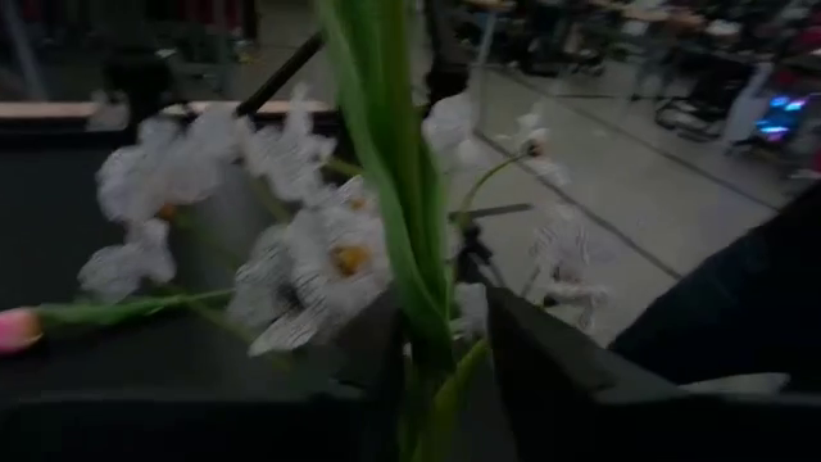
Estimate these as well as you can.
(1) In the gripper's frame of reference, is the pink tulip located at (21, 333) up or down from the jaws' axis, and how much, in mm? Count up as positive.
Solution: -147
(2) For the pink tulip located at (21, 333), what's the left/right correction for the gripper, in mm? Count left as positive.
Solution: 352
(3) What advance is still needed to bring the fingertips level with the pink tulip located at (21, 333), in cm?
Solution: 21
